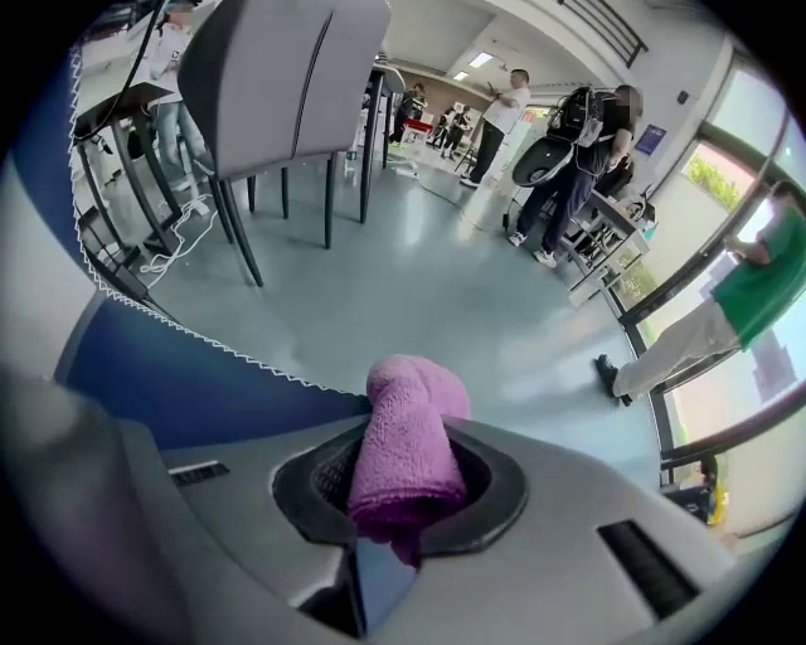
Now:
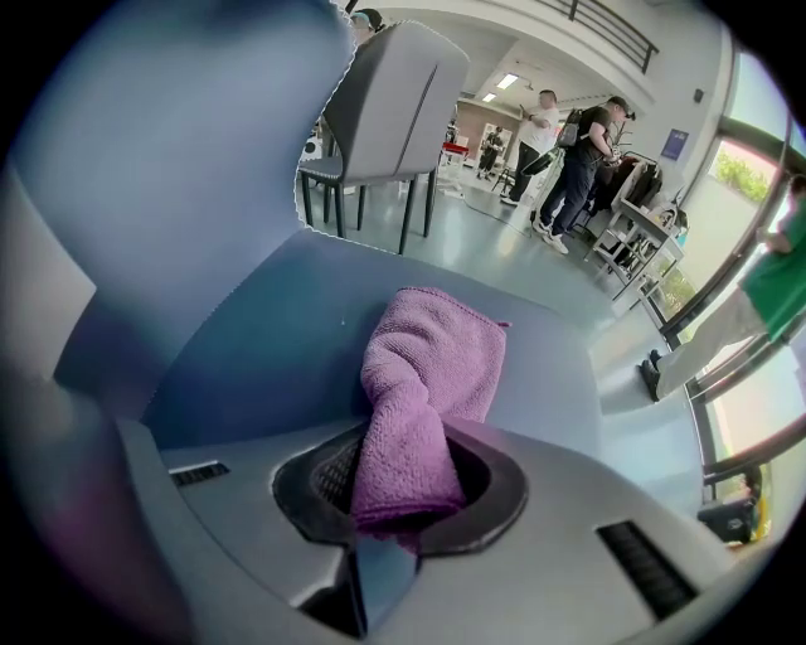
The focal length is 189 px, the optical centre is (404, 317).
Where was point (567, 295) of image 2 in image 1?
[522, 287]
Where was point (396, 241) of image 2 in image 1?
[322, 231]
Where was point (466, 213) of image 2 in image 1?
[419, 195]
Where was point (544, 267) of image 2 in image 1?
[500, 256]
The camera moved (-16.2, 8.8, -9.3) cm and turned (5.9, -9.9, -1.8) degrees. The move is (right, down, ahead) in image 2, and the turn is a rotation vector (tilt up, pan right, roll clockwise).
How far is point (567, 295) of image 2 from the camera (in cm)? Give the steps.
In image 1: (522, 287)
Lens distortion: too large to triangulate
Depth by eye ≈ 102.0 cm
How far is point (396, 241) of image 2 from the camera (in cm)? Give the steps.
In image 1: (322, 231)
Lens distortion: small
Corrected for the turn = (322, 231) rotated by (-5.9, 9.9, 1.8) degrees = (363, 256)
Disparity in x = 363 - 396 = -33 px
Pixels from centre = 363 - 404 = -41 px
Depth = (focal length × move right - pixels from centre × move ahead) / disparity = (189 × (-16.2) - (-41) × (-9.3)) / (-33) = (-3061.8 - 381.3) / (-33) = -3443.1 / (-33) = 104.3 cm
